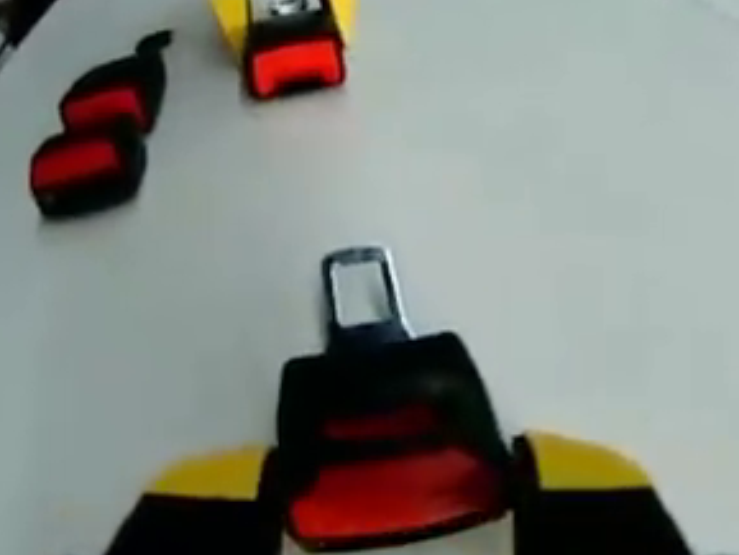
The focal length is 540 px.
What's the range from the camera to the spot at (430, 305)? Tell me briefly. 17.1cm, roughly.
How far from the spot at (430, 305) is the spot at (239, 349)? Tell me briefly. Just about 6.2cm.
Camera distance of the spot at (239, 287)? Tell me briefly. Estimated at 18.3cm.
